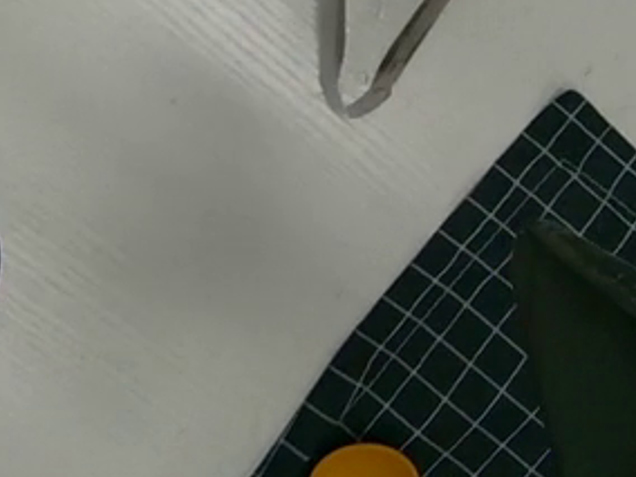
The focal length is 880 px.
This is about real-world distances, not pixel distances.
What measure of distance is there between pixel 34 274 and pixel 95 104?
68 mm

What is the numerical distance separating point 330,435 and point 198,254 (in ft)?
0.29

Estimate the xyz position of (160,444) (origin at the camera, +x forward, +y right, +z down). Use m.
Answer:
(0.345, -0.061, 0.078)

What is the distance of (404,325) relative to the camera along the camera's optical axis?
0.35m

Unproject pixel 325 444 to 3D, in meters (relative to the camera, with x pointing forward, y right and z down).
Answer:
(0.353, 0.003, 0.079)

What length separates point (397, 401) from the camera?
0.35 meters

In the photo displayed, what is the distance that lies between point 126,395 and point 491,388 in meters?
0.14

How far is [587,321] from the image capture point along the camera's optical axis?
117mm

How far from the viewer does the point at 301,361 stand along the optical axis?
0.35 m

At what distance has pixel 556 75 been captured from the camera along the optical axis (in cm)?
34.1

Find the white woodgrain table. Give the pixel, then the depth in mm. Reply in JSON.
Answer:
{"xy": [139, 34], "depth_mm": 317}

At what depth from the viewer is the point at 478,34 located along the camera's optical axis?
0.33 meters

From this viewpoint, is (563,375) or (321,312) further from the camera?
(321,312)

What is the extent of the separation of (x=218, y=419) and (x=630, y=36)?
0.22 m

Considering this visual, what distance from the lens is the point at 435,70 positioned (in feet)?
1.10

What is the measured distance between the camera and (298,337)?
1.134 feet

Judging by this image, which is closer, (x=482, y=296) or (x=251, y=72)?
(x=251, y=72)

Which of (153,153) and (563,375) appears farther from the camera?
(153,153)
